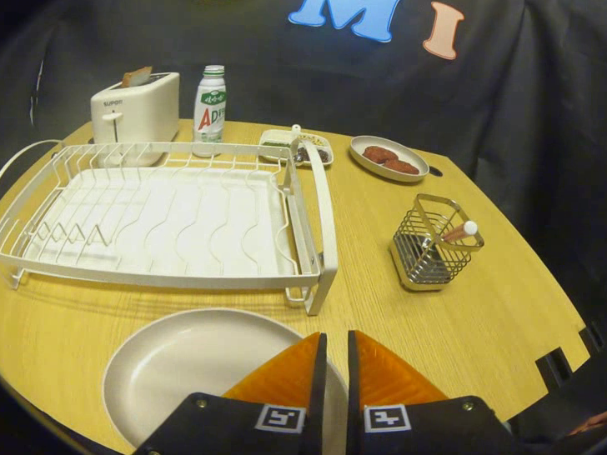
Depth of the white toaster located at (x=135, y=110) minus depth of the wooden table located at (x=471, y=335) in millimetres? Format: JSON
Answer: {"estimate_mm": 61}
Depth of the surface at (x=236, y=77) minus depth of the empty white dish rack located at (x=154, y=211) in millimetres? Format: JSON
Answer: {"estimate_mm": 323}
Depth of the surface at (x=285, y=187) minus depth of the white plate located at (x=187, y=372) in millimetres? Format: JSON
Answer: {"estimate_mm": 235}
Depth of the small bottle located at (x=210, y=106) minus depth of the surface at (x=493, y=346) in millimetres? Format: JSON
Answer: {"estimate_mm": 152}
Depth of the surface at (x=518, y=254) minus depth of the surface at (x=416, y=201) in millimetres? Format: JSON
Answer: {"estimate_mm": 75}
